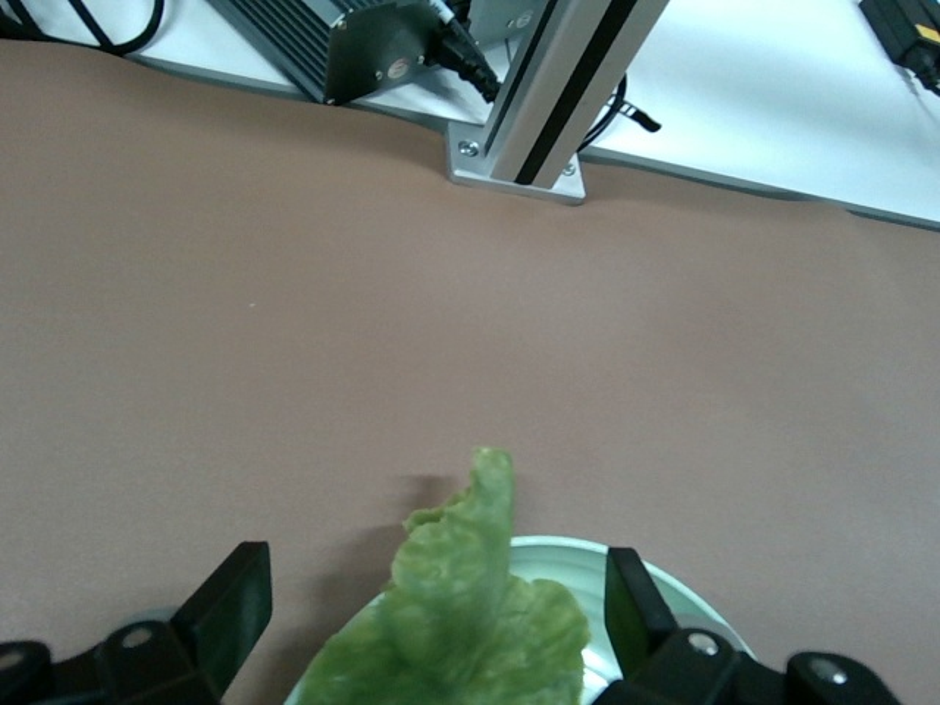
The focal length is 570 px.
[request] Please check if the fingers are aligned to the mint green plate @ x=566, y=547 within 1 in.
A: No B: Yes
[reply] A
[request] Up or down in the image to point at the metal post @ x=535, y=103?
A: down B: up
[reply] B
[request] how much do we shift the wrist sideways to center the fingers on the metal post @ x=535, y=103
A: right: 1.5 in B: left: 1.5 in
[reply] A
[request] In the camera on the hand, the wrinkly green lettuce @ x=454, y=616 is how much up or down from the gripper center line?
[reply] Down: 0.6 in
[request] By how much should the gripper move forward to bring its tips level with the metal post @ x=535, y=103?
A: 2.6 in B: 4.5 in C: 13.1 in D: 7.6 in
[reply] B
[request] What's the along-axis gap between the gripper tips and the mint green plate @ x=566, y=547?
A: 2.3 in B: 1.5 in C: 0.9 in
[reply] B
